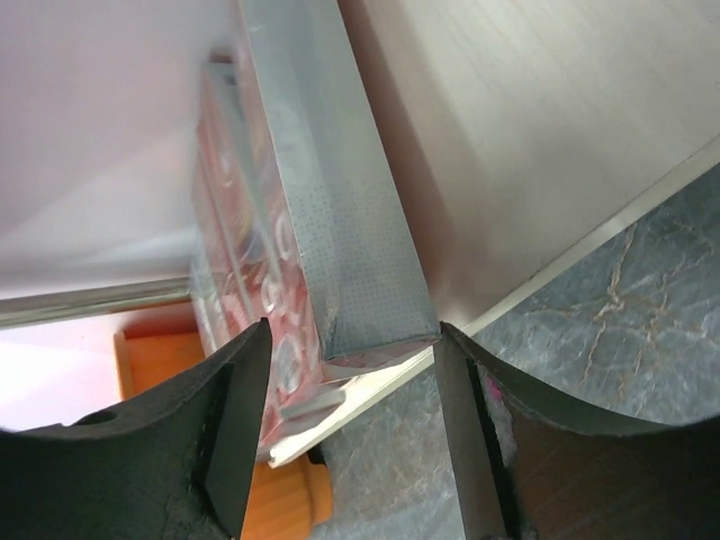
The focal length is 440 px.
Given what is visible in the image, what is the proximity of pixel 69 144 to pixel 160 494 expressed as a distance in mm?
282

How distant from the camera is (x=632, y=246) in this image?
0.544ft

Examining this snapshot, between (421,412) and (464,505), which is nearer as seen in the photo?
(464,505)

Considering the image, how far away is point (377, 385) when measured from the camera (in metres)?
0.22

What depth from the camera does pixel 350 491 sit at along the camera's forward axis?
40.1 centimetres

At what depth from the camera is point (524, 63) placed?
0.12 m

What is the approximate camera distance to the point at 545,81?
0.12 meters

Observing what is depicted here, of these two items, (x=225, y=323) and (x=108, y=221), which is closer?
(x=225, y=323)

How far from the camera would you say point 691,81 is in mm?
92

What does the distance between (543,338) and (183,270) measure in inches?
13.15

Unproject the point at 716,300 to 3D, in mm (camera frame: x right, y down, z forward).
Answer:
(119, 10, 145)

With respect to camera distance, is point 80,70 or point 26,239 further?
point 26,239

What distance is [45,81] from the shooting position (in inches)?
9.36

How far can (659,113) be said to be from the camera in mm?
97

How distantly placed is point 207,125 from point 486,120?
19.3 cm

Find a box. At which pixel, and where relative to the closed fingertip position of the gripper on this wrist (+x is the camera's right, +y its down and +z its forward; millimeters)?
(338, 214), offset (-5, -39, -4)

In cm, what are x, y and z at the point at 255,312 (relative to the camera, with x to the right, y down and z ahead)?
(-5.6, 2.3, 24.1)

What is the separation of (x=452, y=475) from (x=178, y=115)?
11.45 inches
